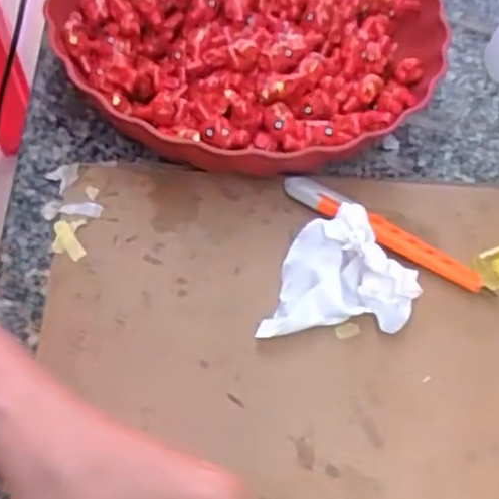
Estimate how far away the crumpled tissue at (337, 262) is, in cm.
38.2
